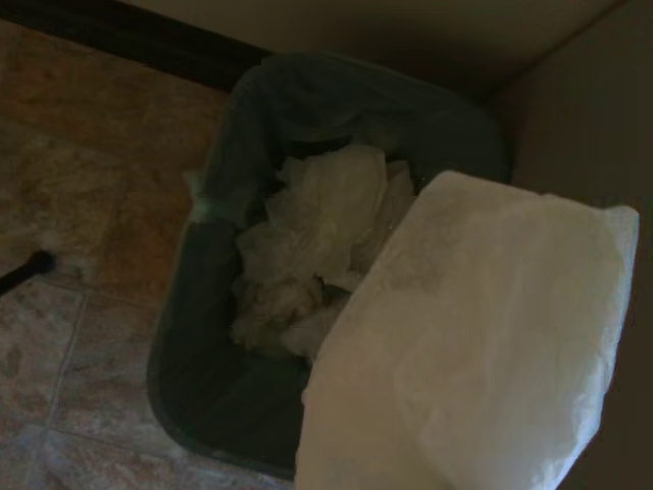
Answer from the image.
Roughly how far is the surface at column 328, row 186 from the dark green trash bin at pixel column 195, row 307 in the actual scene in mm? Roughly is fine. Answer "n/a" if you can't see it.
230
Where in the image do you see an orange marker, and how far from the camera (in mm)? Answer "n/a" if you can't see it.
n/a
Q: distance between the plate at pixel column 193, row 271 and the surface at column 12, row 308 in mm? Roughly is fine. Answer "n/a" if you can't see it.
n/a
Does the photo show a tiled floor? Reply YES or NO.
YES.
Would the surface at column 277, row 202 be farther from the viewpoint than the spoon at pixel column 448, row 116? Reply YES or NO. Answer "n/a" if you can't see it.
n/a
